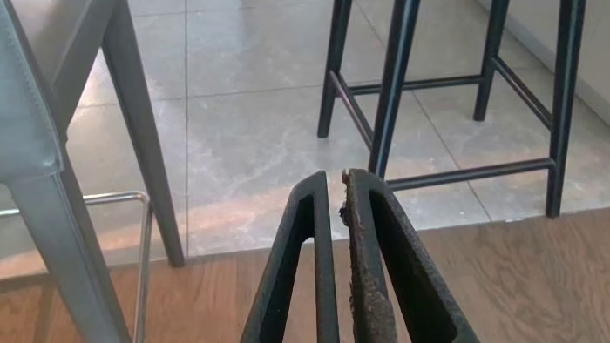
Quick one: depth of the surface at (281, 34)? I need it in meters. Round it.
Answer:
1.82 meters
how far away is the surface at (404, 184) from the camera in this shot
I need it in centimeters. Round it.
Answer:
103 centimeters
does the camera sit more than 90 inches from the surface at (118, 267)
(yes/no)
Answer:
no
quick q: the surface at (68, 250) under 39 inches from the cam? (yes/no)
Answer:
yes
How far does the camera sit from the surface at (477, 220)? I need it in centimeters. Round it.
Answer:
113 centimeters
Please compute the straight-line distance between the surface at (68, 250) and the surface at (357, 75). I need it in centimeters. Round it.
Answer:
126 centimeters
